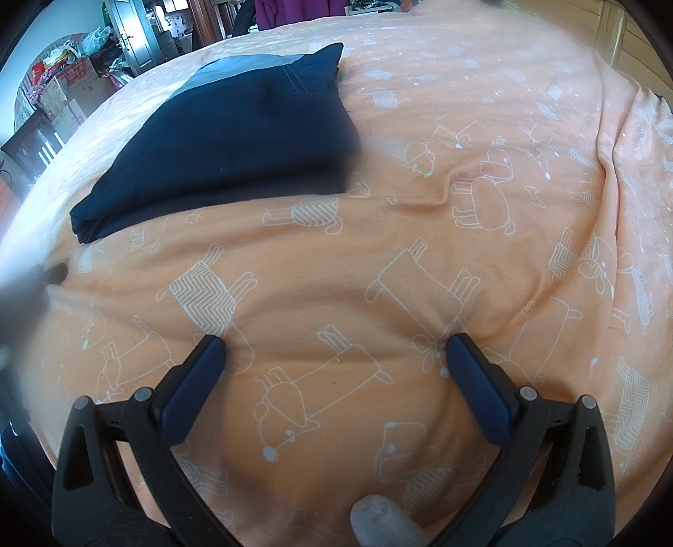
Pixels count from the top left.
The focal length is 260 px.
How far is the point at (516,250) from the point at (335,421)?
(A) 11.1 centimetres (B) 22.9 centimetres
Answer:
(A)
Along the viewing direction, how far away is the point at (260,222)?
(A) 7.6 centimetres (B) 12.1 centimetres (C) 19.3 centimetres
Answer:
(B)
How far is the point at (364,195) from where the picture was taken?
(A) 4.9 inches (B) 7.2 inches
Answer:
(A)
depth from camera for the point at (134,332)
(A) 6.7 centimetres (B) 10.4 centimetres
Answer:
(B)
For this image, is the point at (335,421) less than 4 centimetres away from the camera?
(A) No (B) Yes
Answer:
(A)
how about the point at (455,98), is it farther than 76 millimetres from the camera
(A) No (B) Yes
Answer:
(B)
